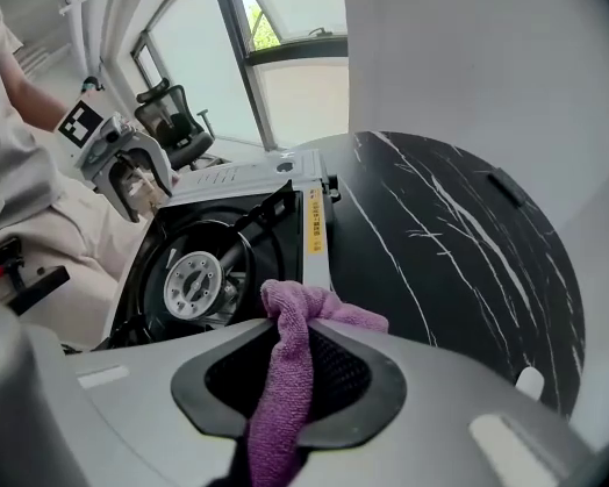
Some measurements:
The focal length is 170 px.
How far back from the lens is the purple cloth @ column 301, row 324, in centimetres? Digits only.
9.7

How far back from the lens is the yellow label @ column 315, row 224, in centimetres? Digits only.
16.4

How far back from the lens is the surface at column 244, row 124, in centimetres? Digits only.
152.7

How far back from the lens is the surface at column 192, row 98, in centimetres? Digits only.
155.1

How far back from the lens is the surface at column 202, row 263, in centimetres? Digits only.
15.9

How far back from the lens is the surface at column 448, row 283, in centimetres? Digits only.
19.4

